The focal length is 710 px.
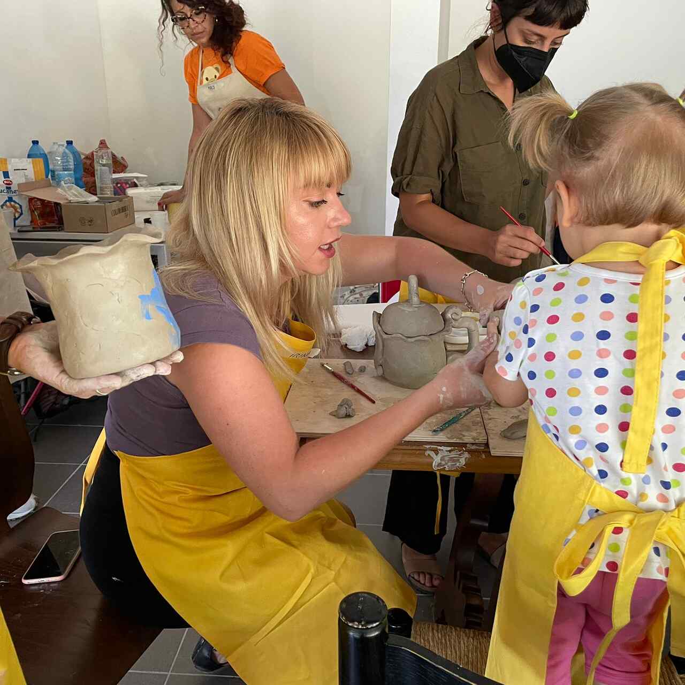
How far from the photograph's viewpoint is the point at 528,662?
1203 millimetres

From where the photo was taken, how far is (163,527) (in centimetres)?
142

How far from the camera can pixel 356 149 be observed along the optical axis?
16.7ft

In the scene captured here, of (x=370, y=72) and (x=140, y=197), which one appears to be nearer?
(x=140, y=197)

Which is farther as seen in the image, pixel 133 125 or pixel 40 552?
pixel 133 125

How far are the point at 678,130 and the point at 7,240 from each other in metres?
1.94

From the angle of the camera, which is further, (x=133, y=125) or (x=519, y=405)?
(x=133, y=125)

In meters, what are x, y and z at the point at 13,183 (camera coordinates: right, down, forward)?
(-1.68, -0.81, 3.62)

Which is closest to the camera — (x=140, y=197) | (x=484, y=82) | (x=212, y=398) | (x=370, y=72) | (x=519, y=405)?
(x=212, y=398)

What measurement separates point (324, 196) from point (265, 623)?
85 cm

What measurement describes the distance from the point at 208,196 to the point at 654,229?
0.80m

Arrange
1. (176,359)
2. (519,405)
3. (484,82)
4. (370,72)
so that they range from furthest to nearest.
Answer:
(370,72) → (484,82) → (519,405) → (176,359)

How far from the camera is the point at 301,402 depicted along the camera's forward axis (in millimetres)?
1595

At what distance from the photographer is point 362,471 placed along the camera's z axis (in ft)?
4.40

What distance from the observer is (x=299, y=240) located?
1.45 metres

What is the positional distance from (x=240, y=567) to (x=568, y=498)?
64cm

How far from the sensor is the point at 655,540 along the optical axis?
1.08m

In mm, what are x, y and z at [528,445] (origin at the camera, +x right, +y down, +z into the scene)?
(315, 174, 1203)

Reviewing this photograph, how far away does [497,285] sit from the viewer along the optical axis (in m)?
1.83

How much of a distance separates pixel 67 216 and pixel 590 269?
304 centimetres

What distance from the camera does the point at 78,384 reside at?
97 cm

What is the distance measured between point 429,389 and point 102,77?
4654mm

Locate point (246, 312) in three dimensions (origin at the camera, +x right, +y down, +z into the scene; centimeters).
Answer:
(-18, -6, 137)
